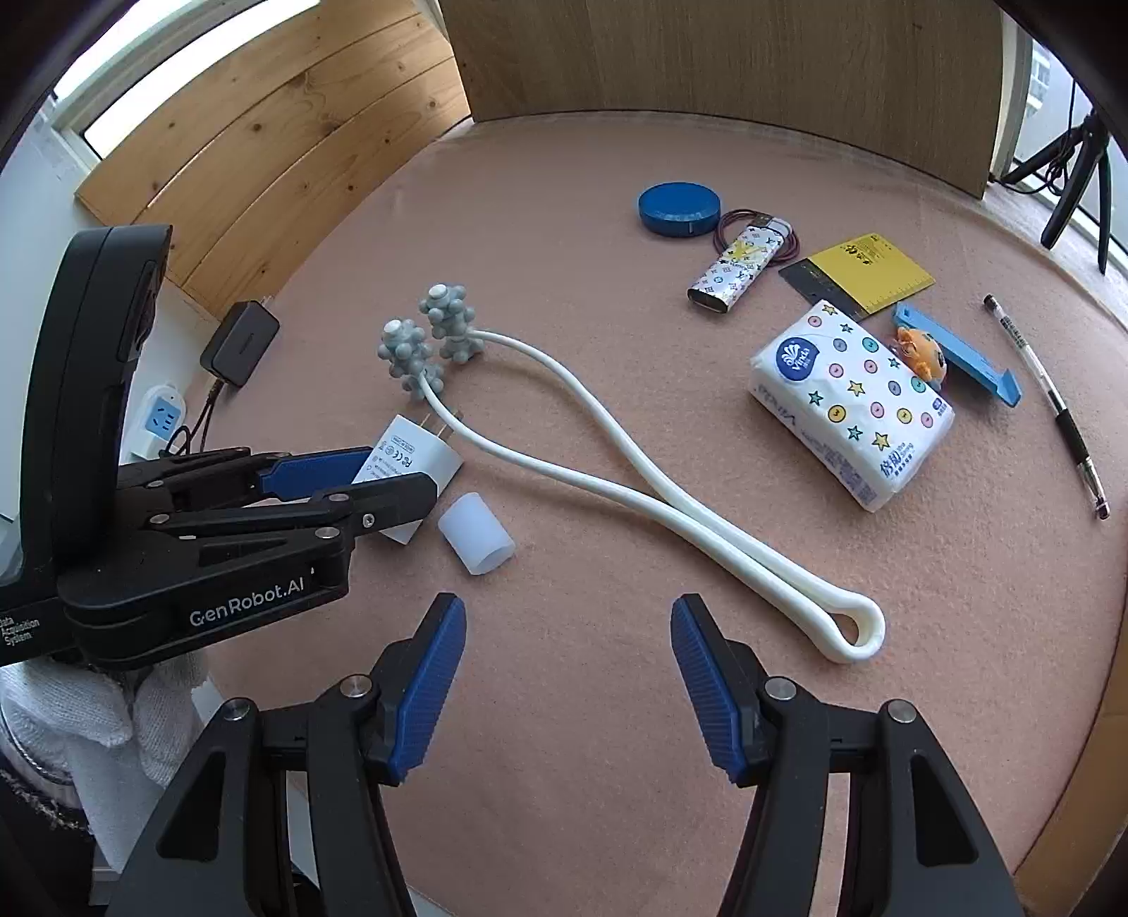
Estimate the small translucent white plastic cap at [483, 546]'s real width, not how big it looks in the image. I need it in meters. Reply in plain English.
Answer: The span of the small translucent white plastic cap at [483, 546] from edge to edge is 0.020 meters.
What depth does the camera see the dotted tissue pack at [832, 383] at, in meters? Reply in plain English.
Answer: From the viewpoint of this photo, the dotted tissue pack at [832, 383] is 0.133 meters away.
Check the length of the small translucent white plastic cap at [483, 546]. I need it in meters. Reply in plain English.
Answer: The longest visible dimension of the small translucent white plastic cap at [483, 546] is 0.031 meters.
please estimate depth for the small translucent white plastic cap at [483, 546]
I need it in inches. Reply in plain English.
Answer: From the lens, the small translucent white plastic cap at [483, 546] is about 6.4 inches away.
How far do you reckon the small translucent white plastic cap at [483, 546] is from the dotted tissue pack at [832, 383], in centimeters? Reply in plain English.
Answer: Taking depth into account, the small translucent white plastic cap at [483, 546] and the dotted tissue pack at [832, 383] are 14.4 centimeters apart.
